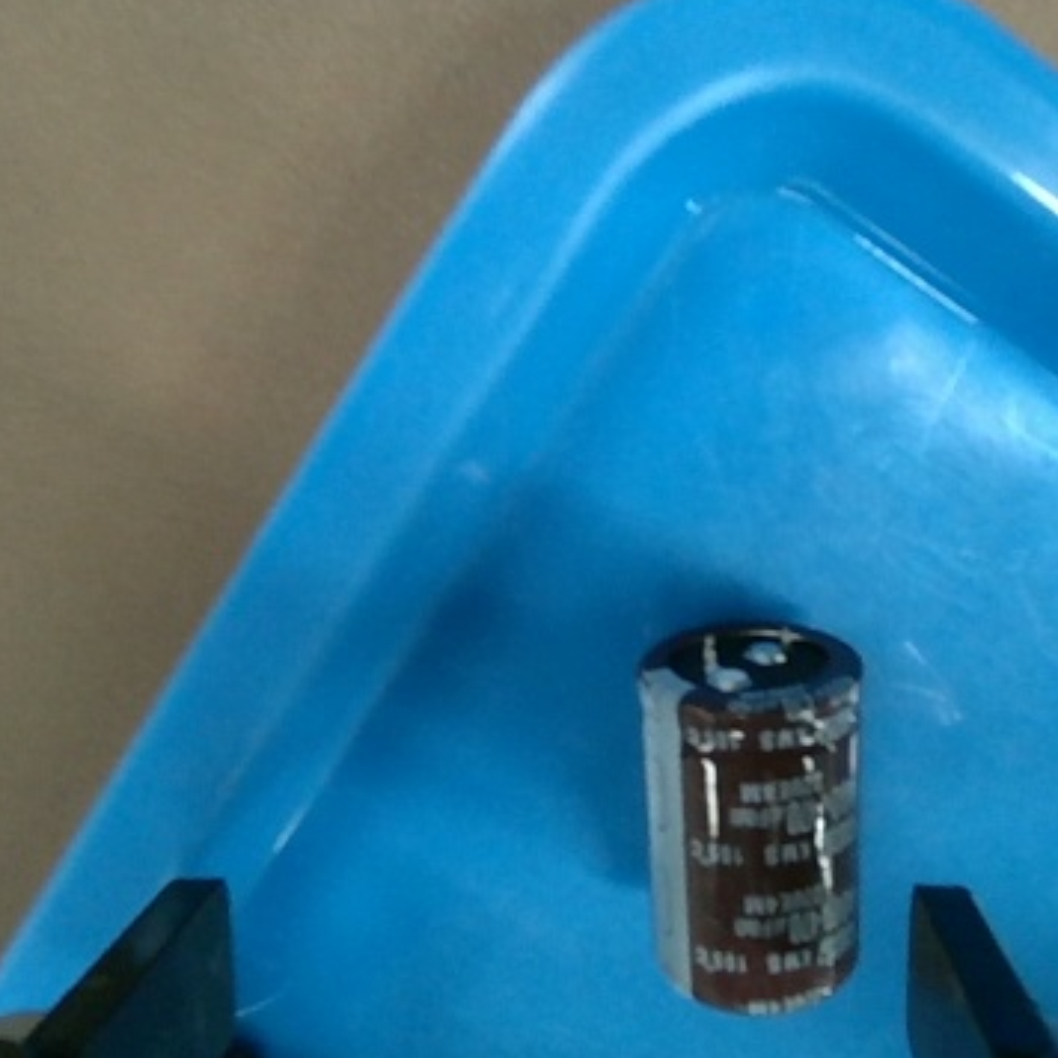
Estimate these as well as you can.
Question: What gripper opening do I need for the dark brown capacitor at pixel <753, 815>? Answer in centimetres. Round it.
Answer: about 3 centimetres

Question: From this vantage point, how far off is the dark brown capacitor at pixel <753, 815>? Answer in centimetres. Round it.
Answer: about 14 centimetres

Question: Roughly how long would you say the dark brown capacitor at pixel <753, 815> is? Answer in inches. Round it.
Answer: about 2 inches

